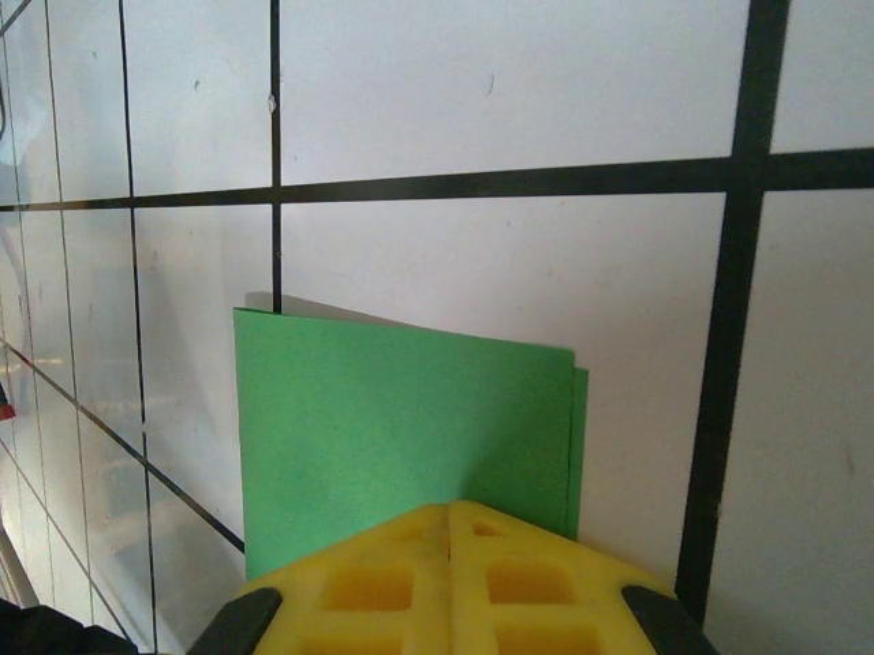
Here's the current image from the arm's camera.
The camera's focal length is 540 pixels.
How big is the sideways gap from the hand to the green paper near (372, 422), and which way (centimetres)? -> left: 1.5
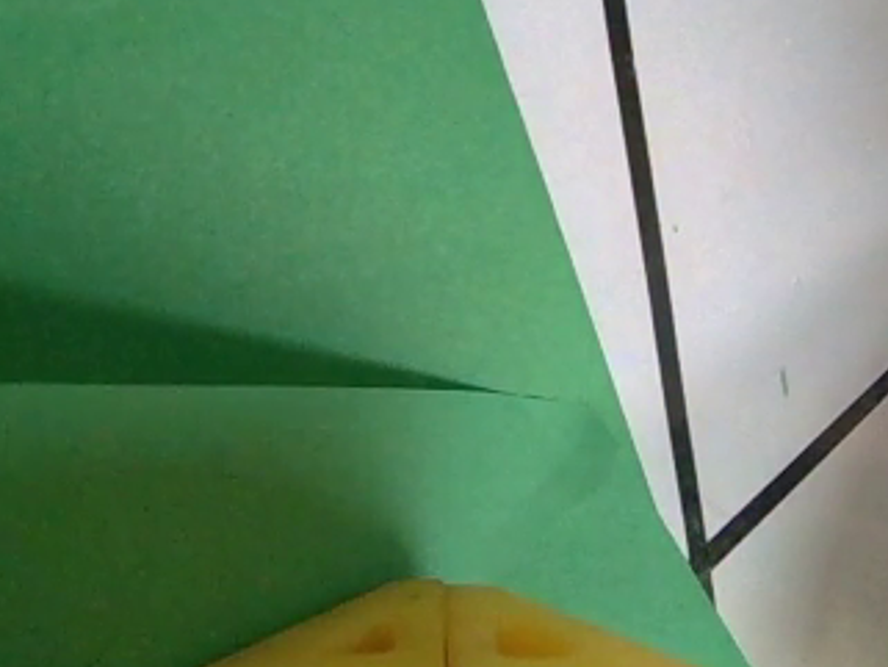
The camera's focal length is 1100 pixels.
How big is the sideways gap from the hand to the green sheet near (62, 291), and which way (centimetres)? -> left: 2.4
